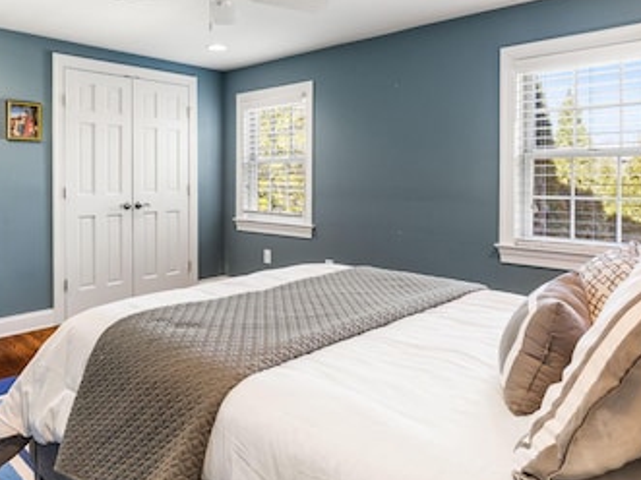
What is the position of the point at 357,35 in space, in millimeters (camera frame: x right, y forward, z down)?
(271, 4075, -1611)

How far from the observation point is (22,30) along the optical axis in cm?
362

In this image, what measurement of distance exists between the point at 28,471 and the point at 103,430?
94 centimetres

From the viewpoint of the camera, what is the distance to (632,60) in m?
3.12

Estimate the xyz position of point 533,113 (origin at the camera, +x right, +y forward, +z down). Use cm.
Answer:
(134, 352, -83)

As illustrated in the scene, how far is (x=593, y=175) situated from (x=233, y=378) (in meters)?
2.82

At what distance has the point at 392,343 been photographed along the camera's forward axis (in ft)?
5.61

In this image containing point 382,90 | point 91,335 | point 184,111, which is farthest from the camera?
point 184,111

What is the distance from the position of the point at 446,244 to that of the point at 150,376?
2797 millimetres

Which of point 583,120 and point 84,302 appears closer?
point 583,120

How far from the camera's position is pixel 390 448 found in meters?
1.10

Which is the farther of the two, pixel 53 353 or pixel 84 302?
pixel 84 302

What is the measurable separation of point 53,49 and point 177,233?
198 centimetres

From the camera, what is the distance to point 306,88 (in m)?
4.62

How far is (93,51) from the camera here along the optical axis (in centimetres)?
414

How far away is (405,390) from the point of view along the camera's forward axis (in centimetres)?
136

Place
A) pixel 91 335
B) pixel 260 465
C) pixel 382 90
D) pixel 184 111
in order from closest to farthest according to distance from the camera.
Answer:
pixel 260 465 → pixel 91 335 → pixel 382 90 → pixel 184 111

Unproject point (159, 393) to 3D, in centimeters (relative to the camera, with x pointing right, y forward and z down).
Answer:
(-44, 143, 41)

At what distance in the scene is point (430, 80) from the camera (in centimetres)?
385

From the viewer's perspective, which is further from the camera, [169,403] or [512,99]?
[512,99]

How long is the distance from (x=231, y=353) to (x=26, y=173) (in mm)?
3200

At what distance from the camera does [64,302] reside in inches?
164

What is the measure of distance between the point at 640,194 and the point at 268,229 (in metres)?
2.99
